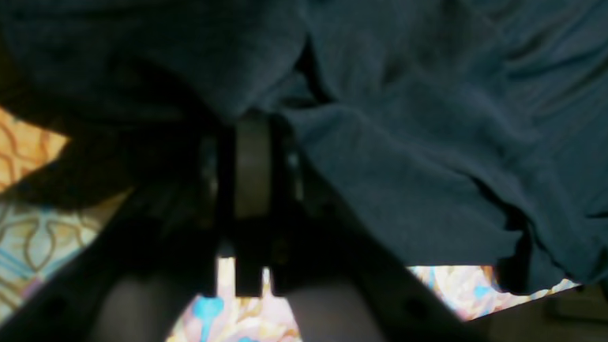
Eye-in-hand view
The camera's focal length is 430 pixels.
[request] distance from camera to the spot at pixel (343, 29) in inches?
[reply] roughly 6.5 inches
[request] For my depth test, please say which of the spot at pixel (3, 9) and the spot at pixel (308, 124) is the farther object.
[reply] the spot at pixel (308, 124)
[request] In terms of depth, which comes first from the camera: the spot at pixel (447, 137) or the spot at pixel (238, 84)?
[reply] the spot at pixel (238, 84)
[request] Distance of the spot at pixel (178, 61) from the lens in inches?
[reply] roughly 4.2 inches
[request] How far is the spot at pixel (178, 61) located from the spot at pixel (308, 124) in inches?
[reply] roughly 2.4 inches
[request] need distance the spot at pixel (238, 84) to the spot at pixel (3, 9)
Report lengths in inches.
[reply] roughly 2.3 inches
